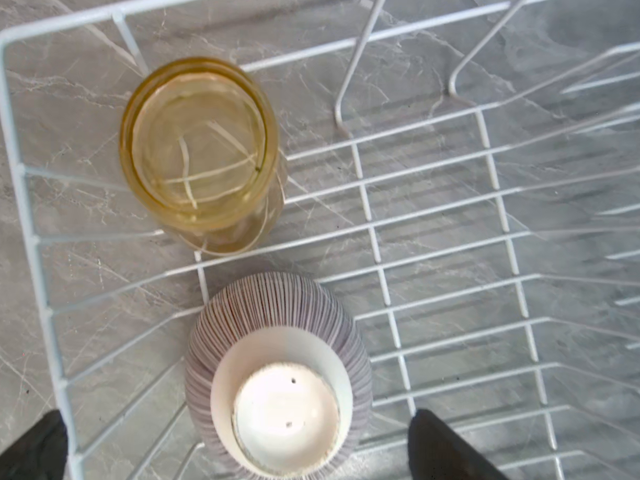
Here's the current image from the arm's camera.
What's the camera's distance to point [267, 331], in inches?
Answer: 6.8 in
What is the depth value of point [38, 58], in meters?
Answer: 0.210 m
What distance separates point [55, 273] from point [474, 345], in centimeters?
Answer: 29.4 cm
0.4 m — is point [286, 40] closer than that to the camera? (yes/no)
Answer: yes
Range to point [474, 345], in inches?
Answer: 10.8 in
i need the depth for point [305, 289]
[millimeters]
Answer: 196 mm
